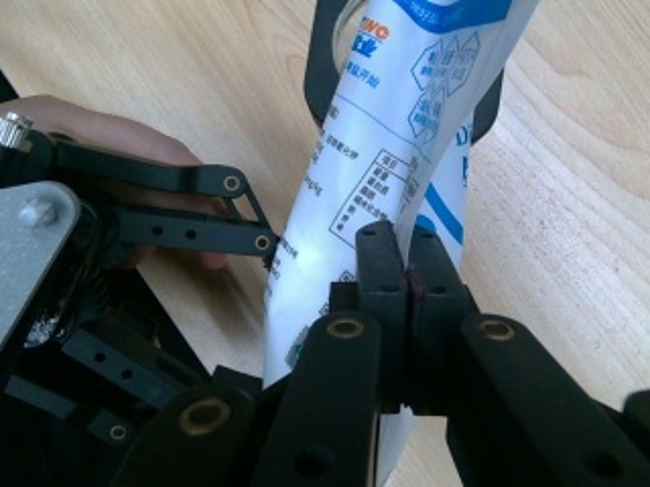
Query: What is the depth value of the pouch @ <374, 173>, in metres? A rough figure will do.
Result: Judging by eye, the pouch @ <374, 173> is 0.12 m from the camera.
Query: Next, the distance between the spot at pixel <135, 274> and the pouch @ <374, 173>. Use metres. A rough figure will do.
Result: Straight-line distance, the spot at pixel <135, 274> to the pouch @ <374, 173>: 0.19 m.
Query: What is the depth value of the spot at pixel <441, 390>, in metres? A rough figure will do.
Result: From where the picture was taken, the spot at pixel <441, 390> is about 0.08 m away.
